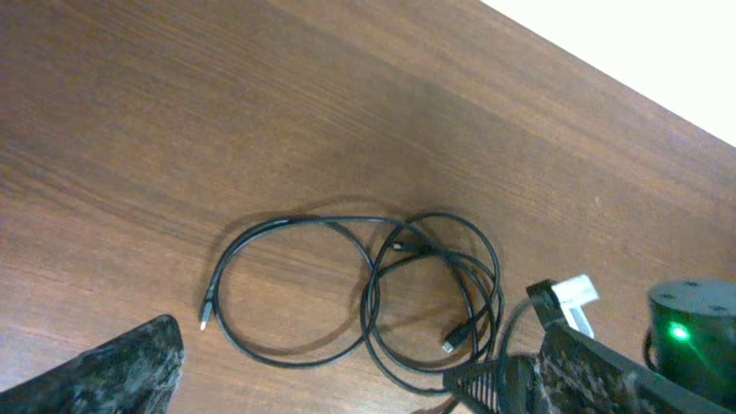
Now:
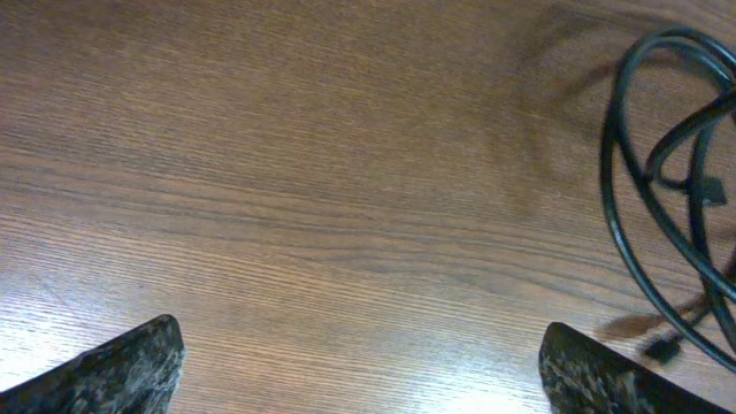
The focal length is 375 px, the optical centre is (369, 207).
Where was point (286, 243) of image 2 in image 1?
[351, 295]
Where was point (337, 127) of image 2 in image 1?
[384, 236]
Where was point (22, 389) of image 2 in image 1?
on the gripper
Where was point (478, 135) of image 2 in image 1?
[450, 249]
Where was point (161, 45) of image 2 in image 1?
[305, 185]
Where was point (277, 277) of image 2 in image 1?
[344, 314]
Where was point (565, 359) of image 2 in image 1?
on the gripper
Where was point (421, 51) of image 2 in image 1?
[426, 205]
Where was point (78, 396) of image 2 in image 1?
on the gripper
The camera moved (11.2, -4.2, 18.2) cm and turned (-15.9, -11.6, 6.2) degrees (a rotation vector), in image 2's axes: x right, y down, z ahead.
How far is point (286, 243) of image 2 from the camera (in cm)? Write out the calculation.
Same point in image 1: (351, 295)
Lens distortion: small
With the camera's turn undone = (351, 295) rotated by (15.9, 11.6, -6.2) degrees = (431, 187)
Shift in x = 431 − 286 = 145 px
Pixels from centre = 431 − 369 = 62 px
Depth = (focal length × move right − pixels from centre × move ahead) / shift = (375 × 11.2 − 62 × 18.2) / 145 = (4200 − 1128.4) / 145 = 3071.6 / 145 = 21.2 cm
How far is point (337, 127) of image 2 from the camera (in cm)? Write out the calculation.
Same point in image 1: (384, 236)
Lens distortion: small
With the camera's turn undone = (384, 236) rotated by (15.9, 11.6, -6.2) degrees = (460, 124)
Shift in x = 460 − 337 = 123 px
Pixels from centre = 460 − 369 = 91 px
Depth = (focal length × move right − pixels from centre × move ahead) / shift = (375 × 11.2 − 91 × 18.2) / 123 = (4200 − 1656.2) / 123 = 2543.8 / 123 = 20.7 cm
